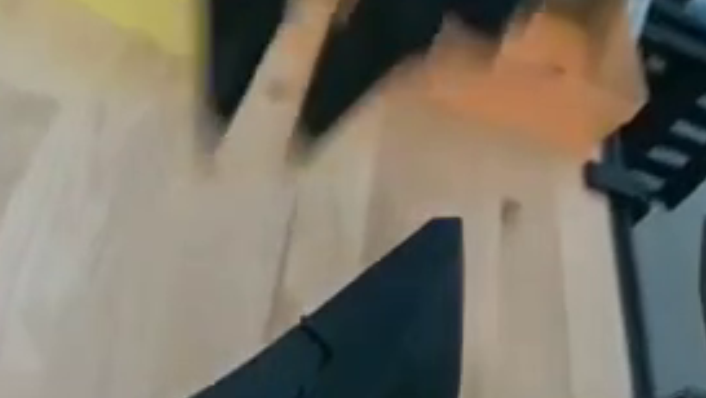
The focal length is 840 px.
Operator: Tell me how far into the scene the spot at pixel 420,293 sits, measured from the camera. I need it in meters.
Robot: Estimated at 0.083 m.
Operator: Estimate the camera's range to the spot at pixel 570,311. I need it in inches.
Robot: It's 21.4 in away.
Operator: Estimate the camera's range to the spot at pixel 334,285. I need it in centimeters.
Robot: Its depth is about 49.6 cm.
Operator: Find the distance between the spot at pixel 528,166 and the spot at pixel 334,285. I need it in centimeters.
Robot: Close to 19.7 cm.
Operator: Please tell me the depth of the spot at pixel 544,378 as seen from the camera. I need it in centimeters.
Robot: Somewhere near 50.5 cm.
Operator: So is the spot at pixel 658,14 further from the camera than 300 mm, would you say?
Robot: Yes
